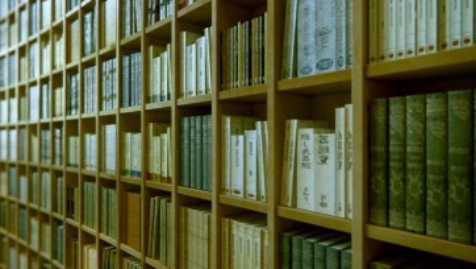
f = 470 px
Prompt: When you look at this photo, can you tell me which of the two, the wooden shelf board at pixel <434, 245> or the white book at pixel <349, 160>, is positioned farther away from the camera that took it?
Response: Ranking the wooden shelf board at pixel <434, 245> and the white book at pixel <349, 160> by depth, the farther comes out as the white book.

Prompt: Report the longest visible dimension of the white book at pixel <349, 160>.
Response: The span of the white book at pixel <349, 160> along its longest direction is 7.9 inches.

Prompt: Could you work out the distance between the wooden shelf board at pixel <434, 245> and the white book at pixel <349, 160>?
Response: Measured in 3D, the distance from the wooden shelf board at pixel <434, 245> to the white book at pixel <349, 160> is 7.5 inches.

